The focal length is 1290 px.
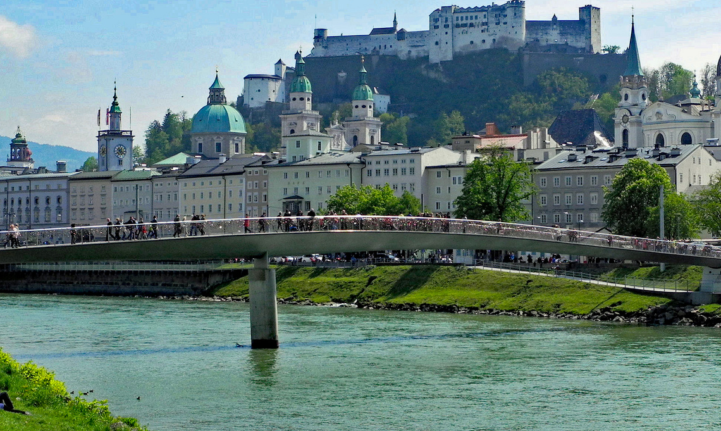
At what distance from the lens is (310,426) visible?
28.2 meters

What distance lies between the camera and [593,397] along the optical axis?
32669 mm

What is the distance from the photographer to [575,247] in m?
55.8

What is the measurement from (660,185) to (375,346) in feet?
124

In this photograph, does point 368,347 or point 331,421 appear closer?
point 331,421

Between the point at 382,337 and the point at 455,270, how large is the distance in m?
24.5

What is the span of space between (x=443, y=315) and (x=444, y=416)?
111 feet

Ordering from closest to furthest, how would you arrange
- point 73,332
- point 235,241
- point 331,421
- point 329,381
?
point 331,421, point 329,381, point 235,241, point 73,332

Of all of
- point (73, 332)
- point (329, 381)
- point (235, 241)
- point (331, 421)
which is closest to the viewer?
point (331, 421)

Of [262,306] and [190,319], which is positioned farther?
[190,319]

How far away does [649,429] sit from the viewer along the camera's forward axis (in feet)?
92.8

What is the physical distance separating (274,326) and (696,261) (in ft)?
76.8

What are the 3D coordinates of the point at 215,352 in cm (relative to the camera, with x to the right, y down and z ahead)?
(-492, 465, 4399)

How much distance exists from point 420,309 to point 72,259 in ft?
97.8

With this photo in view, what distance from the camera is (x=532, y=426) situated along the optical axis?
93.5 feet

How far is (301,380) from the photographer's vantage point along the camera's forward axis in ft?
118

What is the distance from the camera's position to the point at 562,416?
29.8 meters

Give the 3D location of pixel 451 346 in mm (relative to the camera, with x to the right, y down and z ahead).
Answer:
(3278, 4692, 46384)

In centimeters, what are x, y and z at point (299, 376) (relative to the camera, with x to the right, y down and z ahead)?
(-175, 459, 3700)

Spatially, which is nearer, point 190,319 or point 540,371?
point 540,371

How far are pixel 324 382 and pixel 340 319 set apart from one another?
25340mm

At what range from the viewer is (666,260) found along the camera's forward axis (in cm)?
6030

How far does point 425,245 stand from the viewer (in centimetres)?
5083
